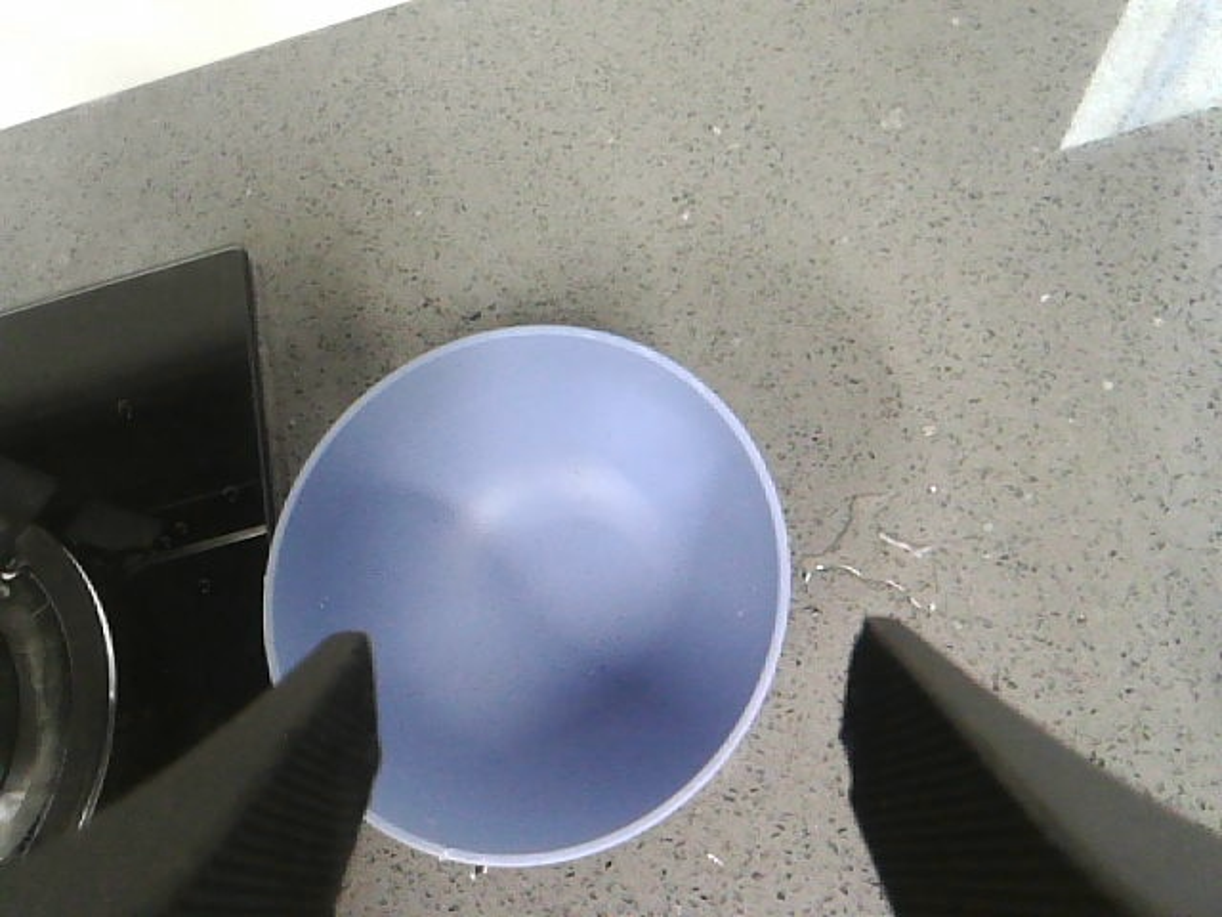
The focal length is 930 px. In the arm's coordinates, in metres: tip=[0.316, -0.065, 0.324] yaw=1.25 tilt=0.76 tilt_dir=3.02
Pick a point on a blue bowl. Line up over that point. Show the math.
Blue bowl: at (541, 514)
Spot straight below the gripper: (727, 755)
Error right in the picture ≈ -0.065 m
Error up in the picture ≈ 0.087 m
Picture right, in the arm's axes = (cos(yaw), sin(yaw)) = (cos(1.25), sin(1.25)) = (0.315, 0.949)
Picture up, in the arm's axes = (-sin(yaw), cos(yaw)) = (-0.949, 0.315)
Move = error right · picture right + error up · picture up = -0.065 · (0.315, 0.949) + 0.087 · (-0.949, 0.315) = (-0.103, -0.034) m
Goal = tip + move = (0.316, -0.065) + (-0.103, -0.034) = (0.213, -0.099) m
Distance to move = √((-0.103)² + (-0.034)²) = 0.108 m
Lined up before moving (within 0.02 m)? 0.108 ≥ 0.02, so no
